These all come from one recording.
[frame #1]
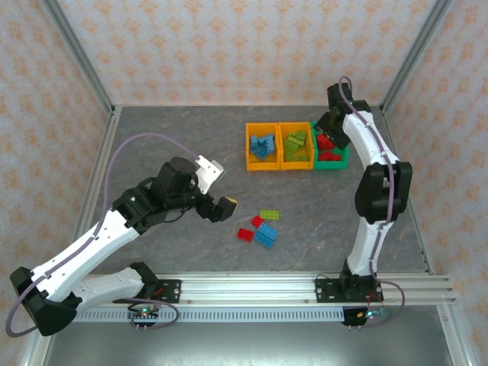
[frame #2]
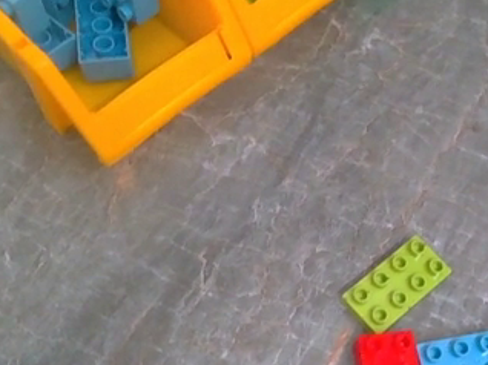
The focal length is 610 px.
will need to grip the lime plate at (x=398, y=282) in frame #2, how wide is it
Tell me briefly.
The physical width of the lime plate at (x=398, y=282) in frame #2 comes out to 0.034 metres.
